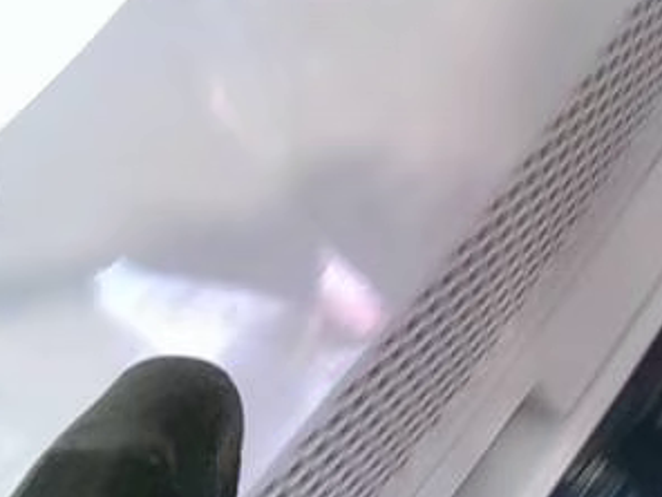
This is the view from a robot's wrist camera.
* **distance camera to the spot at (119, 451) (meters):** 0.076
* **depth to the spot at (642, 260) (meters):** 0.363
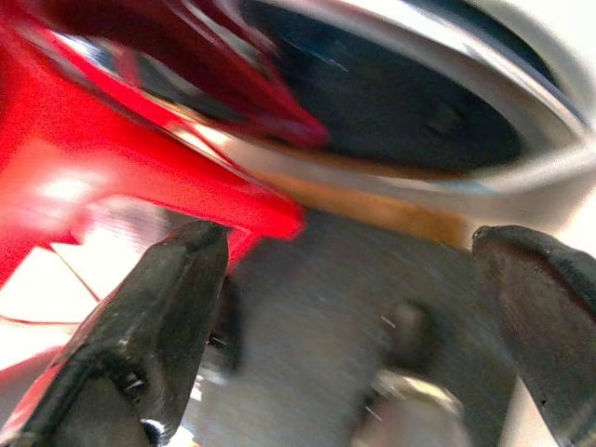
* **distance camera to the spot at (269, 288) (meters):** 0.665
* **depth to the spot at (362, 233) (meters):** 0.635
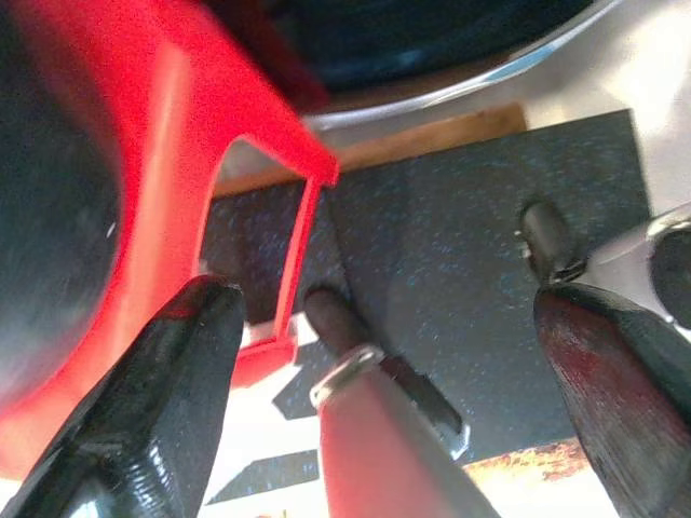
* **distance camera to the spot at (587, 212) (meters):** 0.657
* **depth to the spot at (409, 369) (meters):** 0.333
